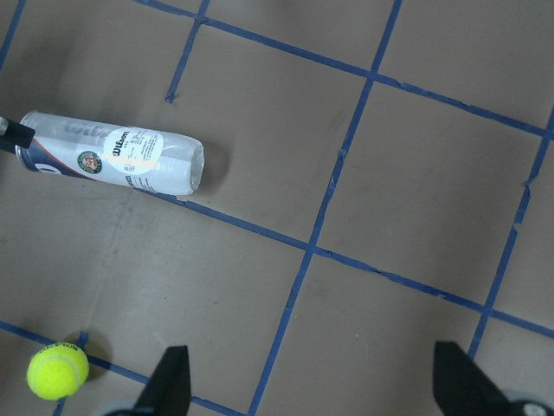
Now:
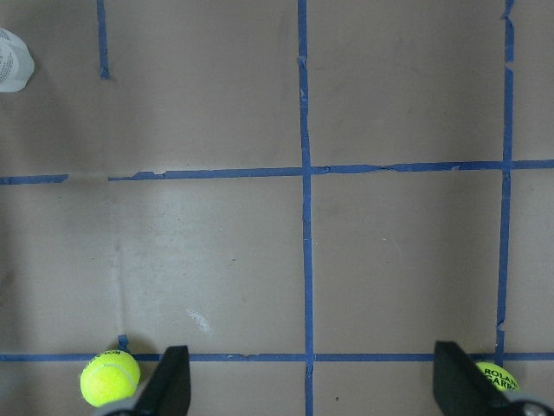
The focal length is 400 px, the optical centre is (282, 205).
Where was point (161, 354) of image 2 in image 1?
[113, 365]
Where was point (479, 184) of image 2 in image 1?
[456, 318]
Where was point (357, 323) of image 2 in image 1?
[304, 404]
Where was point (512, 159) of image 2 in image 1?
[493, 307]
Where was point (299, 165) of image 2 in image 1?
[306, 240]
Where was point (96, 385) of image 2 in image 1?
[44, 373]
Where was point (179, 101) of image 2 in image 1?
[224, 146]
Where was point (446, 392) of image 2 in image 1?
on the gripper
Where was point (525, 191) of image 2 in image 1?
[495, 340]
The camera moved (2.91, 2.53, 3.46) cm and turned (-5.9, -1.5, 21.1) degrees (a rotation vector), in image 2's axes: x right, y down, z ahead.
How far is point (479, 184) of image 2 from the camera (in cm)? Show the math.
Same point in image 1: (456, 318)
Lens distortion: small
With the camera's turn undone = (456, 318) rotated by (5.9, 1.5, -21.1) degrees = (487, 205)
Shift in y = 205 - 184 = 21 px
Pixels from centre = 205 - 205 = 0 px
Depth = (focal length × move down - pixels from centre × move ahead) / shift = (400 × 2.53 - 0 × 3.46) / 21 = (1012 - 0) / 21 = 1012 / 21 = 48.2 cm
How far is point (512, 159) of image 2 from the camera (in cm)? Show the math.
Same point in image 1: (493, 307)
Lens distortion: small
With the camera's turn undone = (493, 307) rotated by (5.9, 1.5, -21.1) degrees = (519, 182)
Shift in y = 182 - 159 = 23 px
Pixels from centre = 182 - 205 = -23 px
Depth = (focal length × move down - pixels from centre × move ahead) / shift = (400 × 2.53 - (-23) × 3.46) / 23 = (1012 - (-79.58)) / 23 = 1091.58 / 23 = 47.5 cm
